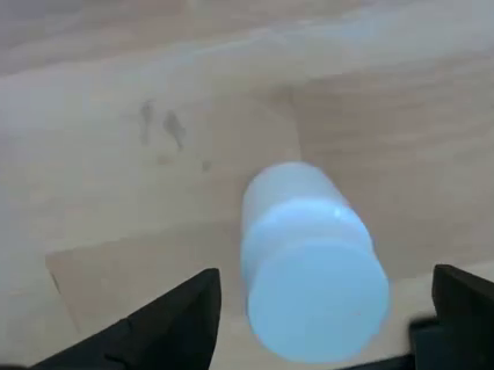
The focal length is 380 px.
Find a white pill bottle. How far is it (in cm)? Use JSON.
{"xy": [310, 267], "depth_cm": 8.9}
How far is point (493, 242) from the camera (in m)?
0.17
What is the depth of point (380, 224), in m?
0.17
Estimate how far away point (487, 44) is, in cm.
14.3
